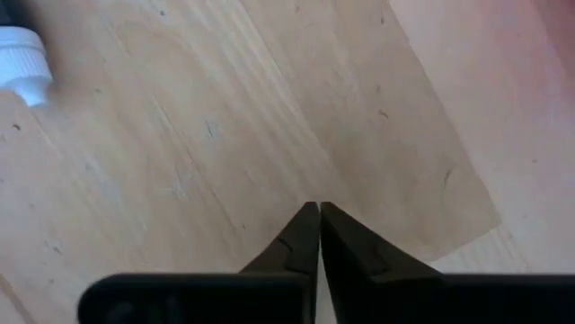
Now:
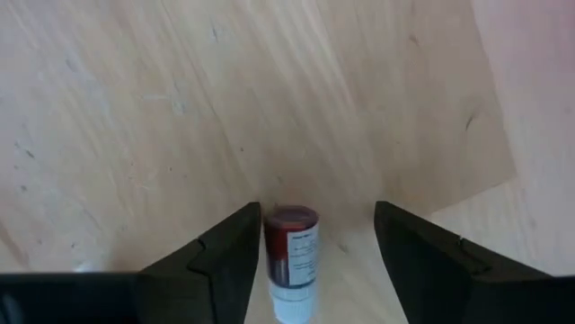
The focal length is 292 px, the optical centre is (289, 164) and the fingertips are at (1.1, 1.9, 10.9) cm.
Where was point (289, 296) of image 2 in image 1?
out of view
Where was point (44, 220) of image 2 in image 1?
[69, 308]
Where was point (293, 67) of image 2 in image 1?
[280, 149]
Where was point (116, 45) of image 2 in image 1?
[127, 149]
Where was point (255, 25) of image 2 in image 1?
[243, 118]
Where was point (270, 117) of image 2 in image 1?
[266, 195]
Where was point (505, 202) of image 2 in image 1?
[497, 250]
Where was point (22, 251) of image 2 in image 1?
out of view
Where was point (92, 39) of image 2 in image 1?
[107, 146]
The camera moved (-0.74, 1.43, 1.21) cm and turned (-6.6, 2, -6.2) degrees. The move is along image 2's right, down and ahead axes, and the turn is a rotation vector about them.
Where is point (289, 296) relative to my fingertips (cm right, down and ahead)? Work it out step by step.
Match in image 1: out of view, so can't triangulate
Depth: about 10.5 cm
Right of the camera = (x - centre x) * depth / focal length = (289 - 289) * 10.5 / 292 = 0.0 cm
Down from the camera = (y - centre y) * depth / focal length = (296 - 164) * 10.5 / 292 = 4.7 cm
From the fingertips = (right, down, depth) - fingertips = (0.0, 4.7, 10.5) - (1.1, 1.9, 10.9) = (-1.1, 2.8, -0.4) cm
Between the fingers? no
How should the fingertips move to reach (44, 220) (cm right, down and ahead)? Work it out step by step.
Match in image 1: (69, 308)
Lens distortion: small
Without the rotation = (69, 308) rotated by (6.6, -2, 6.2) degrees = (50, 247)
Parallax in y = 247 - 220 = 27 px
Pixels from centre = 247 - 164 = 83 px
Depth = (focal length * move down - pixels from centre * move ahead) / parallax = (292 * 1.43 - 83 * 1.21) / 27 = (417.56 - 100.43) / 27 = 317.13 / 27 = 11.7 cm
Right of the camera = (x - centre x) * depth / focal length = (44 - 289) * 11.7 / 292 = -9.8 cm
Down from the camera = (y - centre y) * depth / focal length = (220 - 164) * 11.7 / 292 = 2.2 cm
From the fingertips = (right, down, depth) - fingertips = (-9.8, 2.2, 11.7) - (1.1, 1.9, 10.9) = (-10.9, 0.3, 0.8) cm
Between the fingers? no
